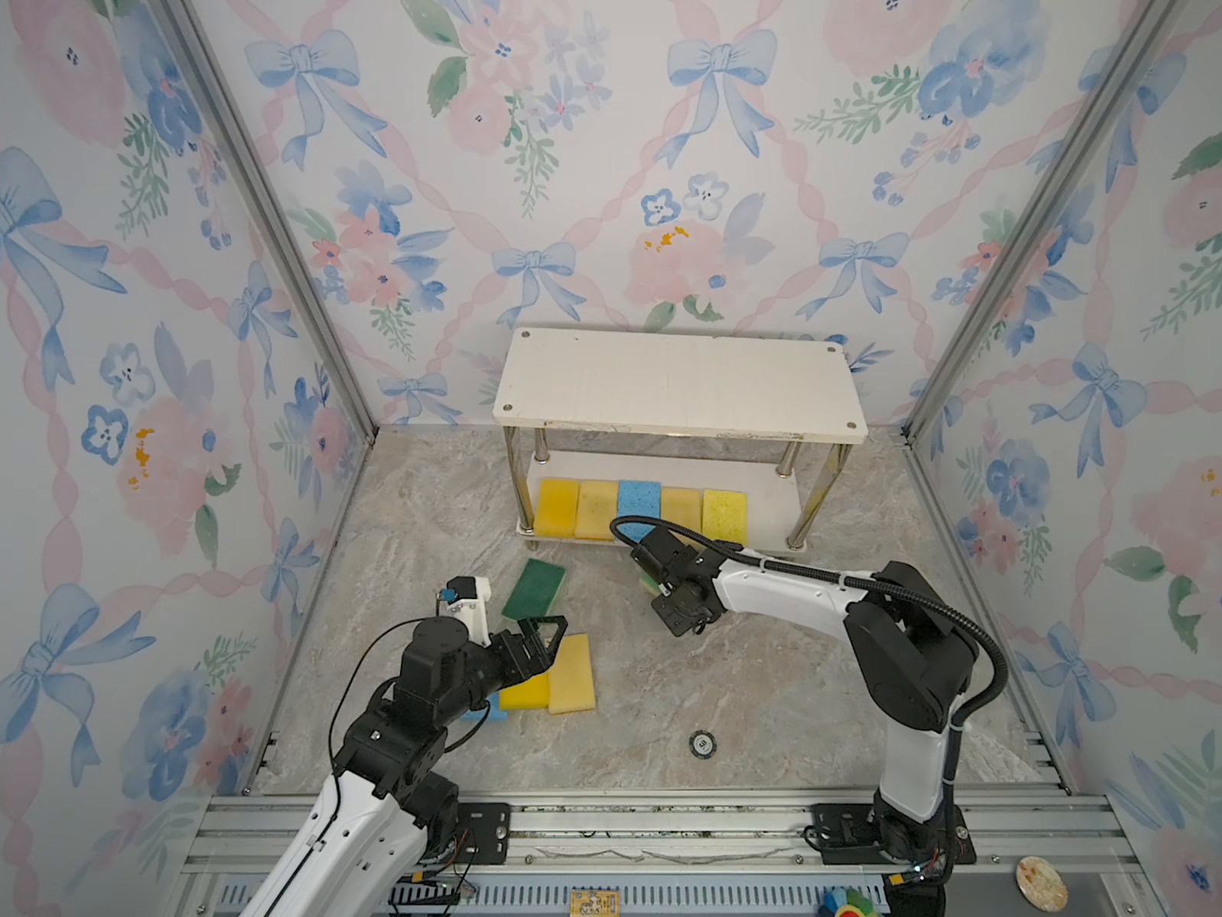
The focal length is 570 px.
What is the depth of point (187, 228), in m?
0.77
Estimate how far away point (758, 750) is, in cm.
82.5
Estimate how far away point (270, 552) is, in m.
0.92
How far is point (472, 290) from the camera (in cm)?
101.6
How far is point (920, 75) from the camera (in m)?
0.78
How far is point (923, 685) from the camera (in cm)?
49.4
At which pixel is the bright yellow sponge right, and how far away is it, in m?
(554, 508), 0.981 m
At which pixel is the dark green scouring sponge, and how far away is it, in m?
(538, 582), 0.980 m
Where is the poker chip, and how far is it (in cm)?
(701, 745), 83.0 cm
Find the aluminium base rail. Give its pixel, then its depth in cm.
(669, 853), 74.4 cm
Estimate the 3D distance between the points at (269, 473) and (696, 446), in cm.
79.3
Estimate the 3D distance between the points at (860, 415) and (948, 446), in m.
0.55
